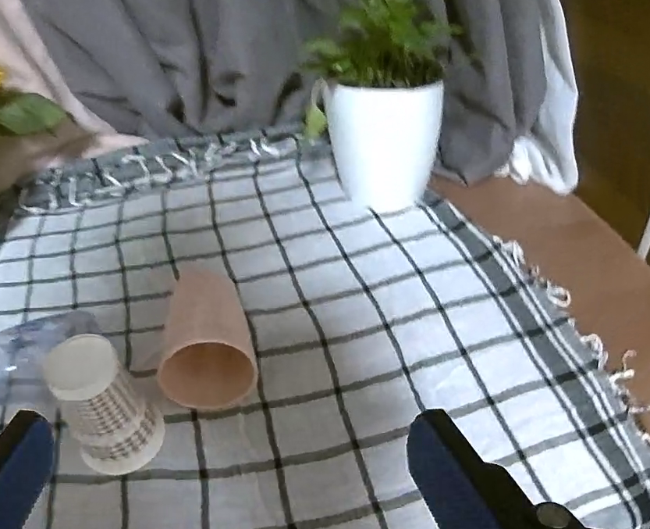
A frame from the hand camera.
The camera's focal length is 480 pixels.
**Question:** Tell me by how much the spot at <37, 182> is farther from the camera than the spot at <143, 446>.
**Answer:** 11.2 inches.

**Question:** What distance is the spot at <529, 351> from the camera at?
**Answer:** 15.8 inches.

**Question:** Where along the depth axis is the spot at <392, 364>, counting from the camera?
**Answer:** 15.6 inches.

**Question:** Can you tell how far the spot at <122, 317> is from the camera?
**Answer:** 17.5 inches.

